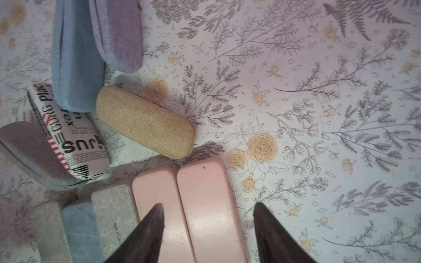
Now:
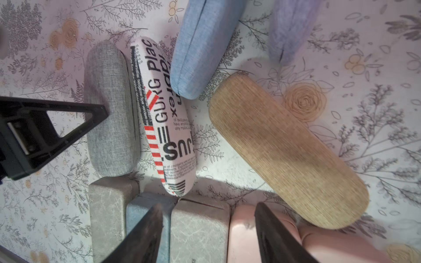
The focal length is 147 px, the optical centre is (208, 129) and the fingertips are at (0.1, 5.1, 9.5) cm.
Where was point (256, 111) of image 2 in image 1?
[117, 103]
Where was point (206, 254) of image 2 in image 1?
[121, 214]
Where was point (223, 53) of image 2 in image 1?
[102, 77]
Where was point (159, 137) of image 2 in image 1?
[57, 140]
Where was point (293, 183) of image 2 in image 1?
[152, 137]
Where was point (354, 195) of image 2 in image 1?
[180, 129]
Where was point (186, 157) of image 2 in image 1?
[87, 150]
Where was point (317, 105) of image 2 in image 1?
[163, 88]
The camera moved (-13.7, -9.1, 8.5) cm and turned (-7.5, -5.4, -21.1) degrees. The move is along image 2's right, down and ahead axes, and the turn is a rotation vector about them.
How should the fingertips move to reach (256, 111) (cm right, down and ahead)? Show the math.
Same point in image 1: (117, 103)
Lens distortion: small
With the camera's turn undone = (117, 103) rotated by (7.5, 5.4, 21.1) degrees = (150, 56)
Shift in x = 150 - 256 = -106 px
Pixels from centre = 150 - 208 = -58 px
Depth = (focal length · move right - pixels from centre · move ahead) / shift = (147 · (-13.7) - (-58) · 8.5) / (-106) = (-2013.9 - (-493)) / (-106) = -1520.9 / (-106) = 14.3 cm
Right of the camera = (x - centre x) · depth / focal length = (256 - 208) · 14.3 / 147 = 4.7 cm
Down from the camera = (y - centre y) · depth / focal length = (111 - 129) · 14.3 / 147 = -1.8 cm
Offset = (right, down, depth) - fingertips = (4.7, -1.8, 14.3) - (0.1, 5.1, 9.5) = (4.6, -6.9, 4.8) cm
Would the fingertips close on that exact spot? no
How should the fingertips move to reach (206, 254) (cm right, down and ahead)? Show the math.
Same point in image 1: (121, 214)
Lens distortion: small
With the camera's turn undone = (121, 214) rotated by (7.5, 5.4, 21.1) degrees = (124, 157)
Shift in y = 157 - 254 = -97 px
Pixels from centre = 157 - 129 = 28 px
Depth = (focal length · move down - pixels from centre · move ahead) / shift = (147 · (-9.1) - 28 · 8.5) / (-97) = (-1337.7 - 238) / (-97) = -1575.7 / (-97) = 16.2 cm
Right of the camera ≈ -0.2 cm
Down from the camera ≈ 12.7 cm
Offset = (right, down, depth) - fingertips = (-0.2, 12.7, 16.2) - (0.1, 5.1, 9.5) = (-0.3, 7.6, 6.7) cm
Would the fingertips close on that exact spot? no
